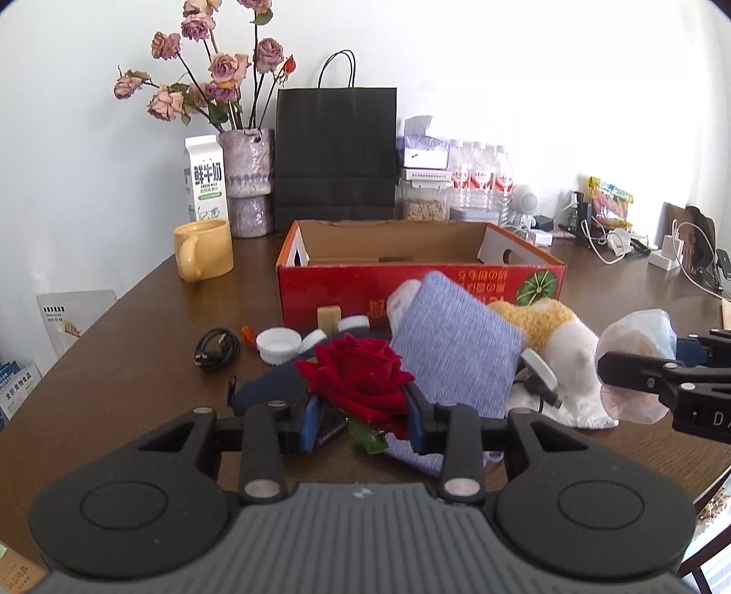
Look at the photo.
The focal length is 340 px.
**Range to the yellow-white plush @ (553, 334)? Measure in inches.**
10.1 inches

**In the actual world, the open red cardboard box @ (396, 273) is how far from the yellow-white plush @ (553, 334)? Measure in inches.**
6.2 inches

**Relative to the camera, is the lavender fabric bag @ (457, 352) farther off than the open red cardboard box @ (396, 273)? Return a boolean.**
False

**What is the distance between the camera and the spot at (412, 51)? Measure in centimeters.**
65.1 centimeters

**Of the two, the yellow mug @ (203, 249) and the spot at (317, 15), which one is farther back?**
The spot at (317, 15)

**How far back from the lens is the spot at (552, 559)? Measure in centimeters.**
3.6 centimeters

